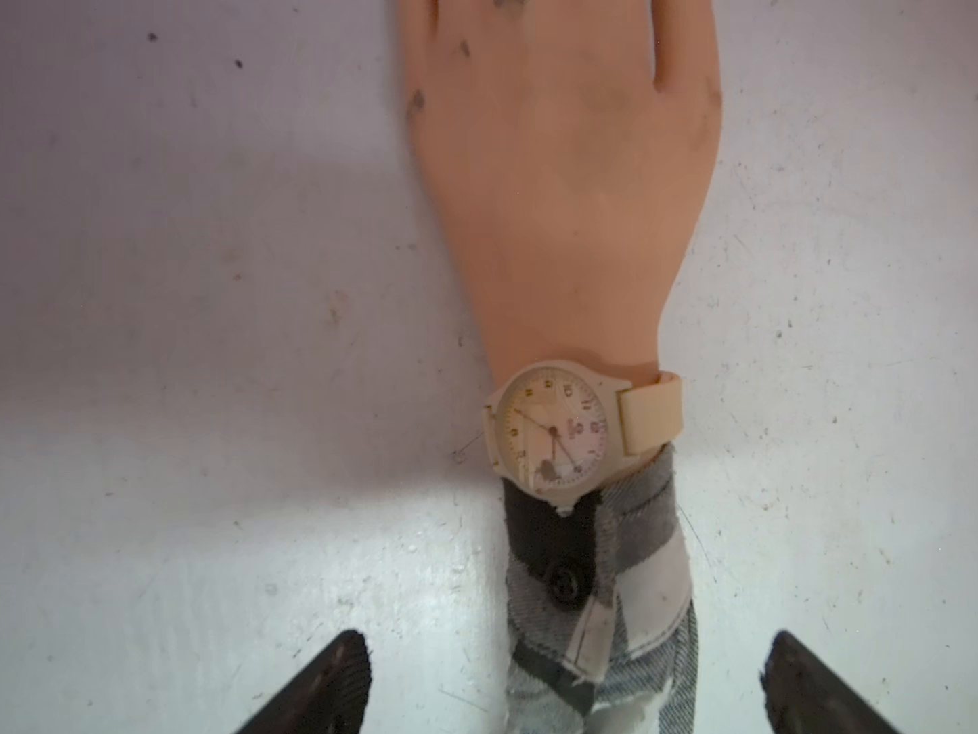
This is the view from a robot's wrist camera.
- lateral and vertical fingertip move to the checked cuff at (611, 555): right by 0.5 in and up by 0.2 in
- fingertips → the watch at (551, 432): 1.8 in
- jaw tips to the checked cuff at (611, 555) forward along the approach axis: 0.8 in
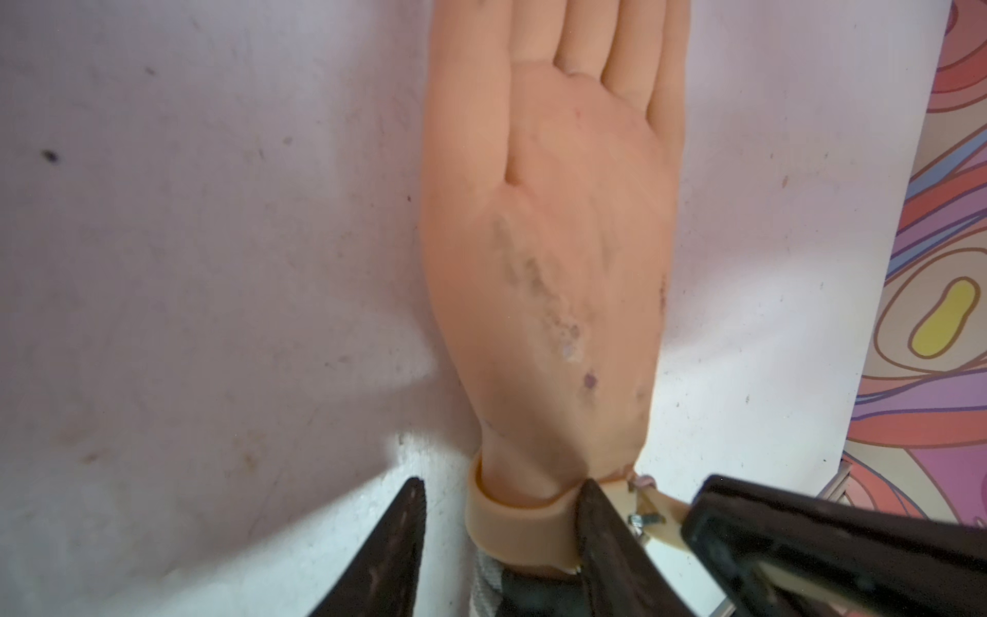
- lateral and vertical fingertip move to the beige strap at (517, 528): right by 0.3 in and down by 0.2 in
